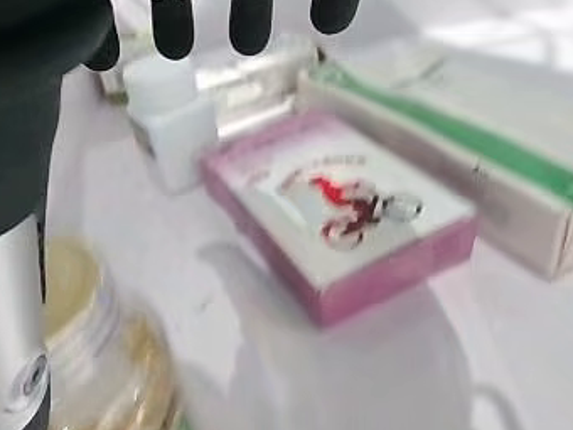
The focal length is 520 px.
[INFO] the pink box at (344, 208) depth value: 0.220 meters
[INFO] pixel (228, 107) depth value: 0.322 meters
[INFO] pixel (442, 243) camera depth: 0.211 meters
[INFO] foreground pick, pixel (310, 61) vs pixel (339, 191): Pixel (339, 191)
